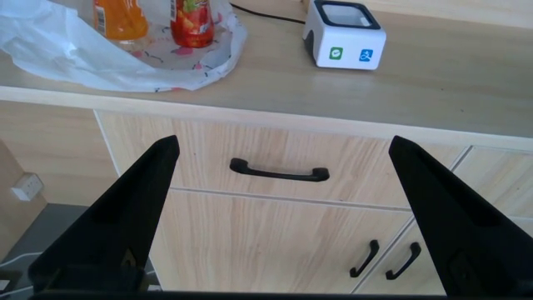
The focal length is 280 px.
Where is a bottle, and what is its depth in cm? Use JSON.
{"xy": [191, 23], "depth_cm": 38.6}
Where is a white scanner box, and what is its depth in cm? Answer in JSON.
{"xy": [345, 36], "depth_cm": 37.3}
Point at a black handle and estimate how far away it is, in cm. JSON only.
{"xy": [319, 176], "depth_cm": 35.4}
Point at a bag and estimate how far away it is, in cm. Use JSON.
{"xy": [56, 47], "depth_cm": 24.4}
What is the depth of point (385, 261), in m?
0.517
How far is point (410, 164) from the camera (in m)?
0.110
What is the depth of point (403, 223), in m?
0.436
